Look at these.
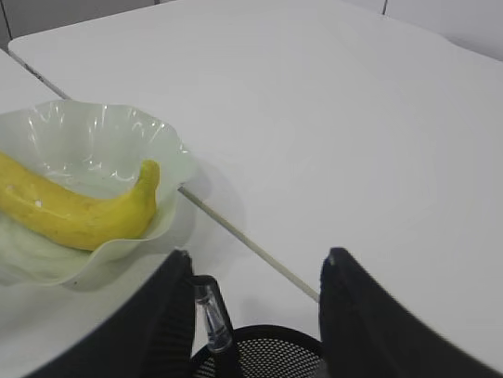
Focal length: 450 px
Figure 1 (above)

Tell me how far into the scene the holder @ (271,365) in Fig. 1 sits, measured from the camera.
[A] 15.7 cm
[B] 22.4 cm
[B] 22.4 cm
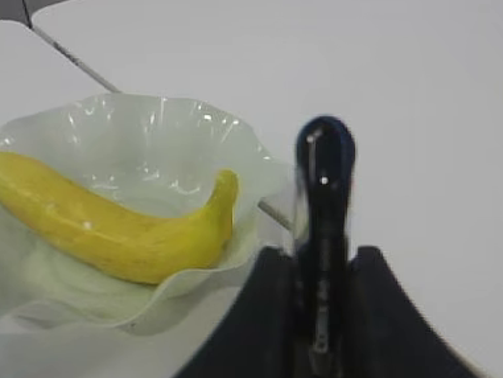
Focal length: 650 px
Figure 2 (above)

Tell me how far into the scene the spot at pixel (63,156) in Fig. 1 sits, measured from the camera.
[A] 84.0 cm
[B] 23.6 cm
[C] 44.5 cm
[C] 44.5 cm
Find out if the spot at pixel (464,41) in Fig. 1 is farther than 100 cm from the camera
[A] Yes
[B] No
[B] No
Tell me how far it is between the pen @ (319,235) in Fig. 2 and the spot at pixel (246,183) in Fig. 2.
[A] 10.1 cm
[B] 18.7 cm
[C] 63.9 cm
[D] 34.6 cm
[D] 34.6 cm
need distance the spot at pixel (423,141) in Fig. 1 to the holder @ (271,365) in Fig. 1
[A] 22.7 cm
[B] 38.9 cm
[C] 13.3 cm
[B] 38.9 cm
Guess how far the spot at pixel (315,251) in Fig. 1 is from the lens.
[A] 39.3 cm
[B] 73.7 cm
[A] 39.3 cm
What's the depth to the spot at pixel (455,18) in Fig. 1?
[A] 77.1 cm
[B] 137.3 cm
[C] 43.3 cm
[A] 77.1 cm
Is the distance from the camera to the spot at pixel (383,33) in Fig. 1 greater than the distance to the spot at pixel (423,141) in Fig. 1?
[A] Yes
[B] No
[A] Yes
